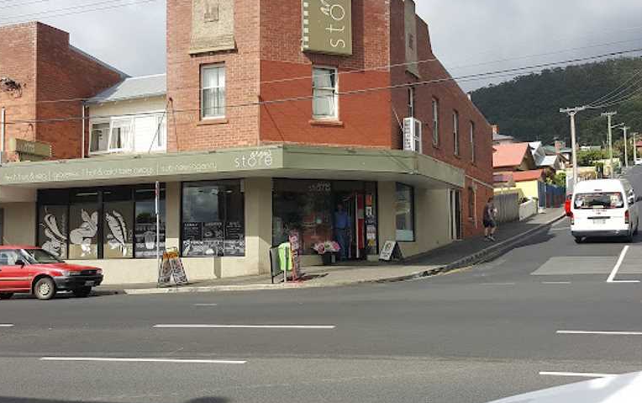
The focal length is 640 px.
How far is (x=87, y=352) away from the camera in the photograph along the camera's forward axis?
27.2 feet

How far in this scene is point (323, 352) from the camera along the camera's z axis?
7671mm

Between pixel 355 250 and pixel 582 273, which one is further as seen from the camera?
pixel 355 250

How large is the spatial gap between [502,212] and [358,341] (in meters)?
29.8

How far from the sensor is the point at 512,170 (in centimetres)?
5504

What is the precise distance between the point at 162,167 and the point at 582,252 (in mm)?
13797

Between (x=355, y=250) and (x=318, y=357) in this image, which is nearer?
(x=318, y=357)

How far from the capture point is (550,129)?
7269 centimetres

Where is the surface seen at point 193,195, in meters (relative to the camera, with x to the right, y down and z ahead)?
(-4.18, -0.19, 20.96)

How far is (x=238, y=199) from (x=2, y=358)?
490 inches

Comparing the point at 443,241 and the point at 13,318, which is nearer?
the point at 13,318

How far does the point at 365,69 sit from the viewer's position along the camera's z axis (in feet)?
69.6

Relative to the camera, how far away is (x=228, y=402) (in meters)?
5.65

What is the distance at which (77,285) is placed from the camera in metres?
17.4

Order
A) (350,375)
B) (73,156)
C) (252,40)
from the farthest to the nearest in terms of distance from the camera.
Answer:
(73,156), (252,40), (350,375)

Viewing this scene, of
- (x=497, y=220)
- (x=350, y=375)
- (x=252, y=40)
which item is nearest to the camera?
(x=350, y=375)

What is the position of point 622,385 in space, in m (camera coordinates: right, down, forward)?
(1.08, 0.66, 2.30)

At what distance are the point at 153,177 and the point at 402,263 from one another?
27.6 ft

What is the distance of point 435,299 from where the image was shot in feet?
41.7

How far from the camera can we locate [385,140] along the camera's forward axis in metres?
21.1

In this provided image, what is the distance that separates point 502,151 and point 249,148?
4272 centimetres

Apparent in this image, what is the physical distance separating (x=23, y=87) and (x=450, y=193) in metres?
17.7

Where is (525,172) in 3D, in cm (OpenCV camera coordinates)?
(1703, -237, 5352)
